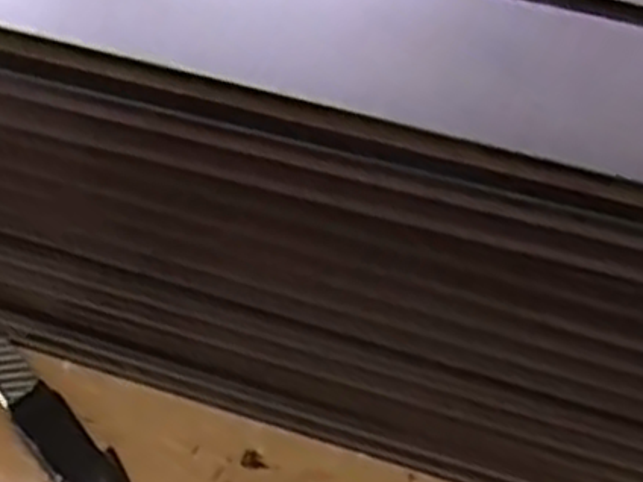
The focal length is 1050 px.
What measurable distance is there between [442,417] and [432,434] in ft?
0.035

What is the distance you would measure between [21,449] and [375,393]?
0.461ft

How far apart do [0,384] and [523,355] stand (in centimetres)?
20.6

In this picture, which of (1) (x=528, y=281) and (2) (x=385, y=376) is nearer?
(1) (x=528, y=281)

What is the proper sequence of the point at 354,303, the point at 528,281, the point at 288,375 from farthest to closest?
1. the point at 288,375
2. the point at 354,303
3. the point at 528,281

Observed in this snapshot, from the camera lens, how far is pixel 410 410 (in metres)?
0.418

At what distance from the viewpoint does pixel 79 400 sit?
41.6cm

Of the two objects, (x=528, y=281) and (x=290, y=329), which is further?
(x=290, y=329)

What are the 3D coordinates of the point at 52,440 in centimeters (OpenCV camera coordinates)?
(-10.5, 7.9, 40.5)

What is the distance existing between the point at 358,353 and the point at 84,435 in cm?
11.2

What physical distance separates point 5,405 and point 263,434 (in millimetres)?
105

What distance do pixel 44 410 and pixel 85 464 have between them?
2.8cm

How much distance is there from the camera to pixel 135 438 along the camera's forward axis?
415 mm

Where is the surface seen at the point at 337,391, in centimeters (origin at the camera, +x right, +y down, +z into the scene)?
(0.6, 6.0, 42.3)

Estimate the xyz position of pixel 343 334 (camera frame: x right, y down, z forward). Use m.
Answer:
(0.008, 0.035, 0.400)

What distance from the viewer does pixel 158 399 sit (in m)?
0.429

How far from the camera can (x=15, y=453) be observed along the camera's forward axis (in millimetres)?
401

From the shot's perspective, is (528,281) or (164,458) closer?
(528,281)

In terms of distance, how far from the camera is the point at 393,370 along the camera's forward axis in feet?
1.336

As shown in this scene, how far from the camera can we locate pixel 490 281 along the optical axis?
0.350m

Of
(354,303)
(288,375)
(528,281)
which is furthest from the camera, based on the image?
(288,375)

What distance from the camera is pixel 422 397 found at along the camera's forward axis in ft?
1.349

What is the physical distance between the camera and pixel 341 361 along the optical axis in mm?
411
